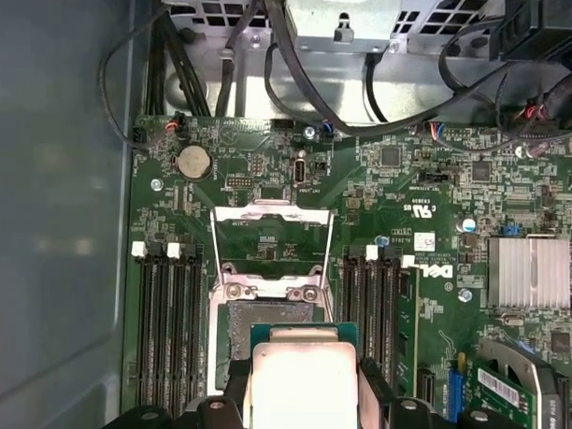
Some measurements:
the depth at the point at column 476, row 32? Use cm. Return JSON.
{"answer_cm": 24.3}
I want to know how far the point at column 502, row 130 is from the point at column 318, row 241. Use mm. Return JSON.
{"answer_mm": 130}
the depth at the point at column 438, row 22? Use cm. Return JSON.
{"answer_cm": 23.4}
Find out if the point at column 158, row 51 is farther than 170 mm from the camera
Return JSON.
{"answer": true}
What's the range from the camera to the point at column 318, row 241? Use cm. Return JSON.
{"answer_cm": 23.1}
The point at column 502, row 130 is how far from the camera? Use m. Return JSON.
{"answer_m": 0.225}
